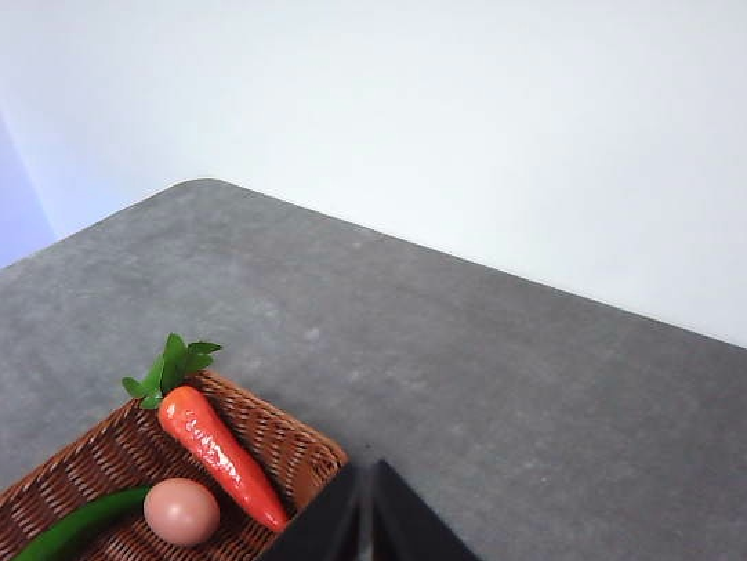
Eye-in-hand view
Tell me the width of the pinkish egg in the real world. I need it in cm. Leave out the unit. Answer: 5.1
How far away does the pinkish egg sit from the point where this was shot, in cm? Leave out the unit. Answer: 43.1
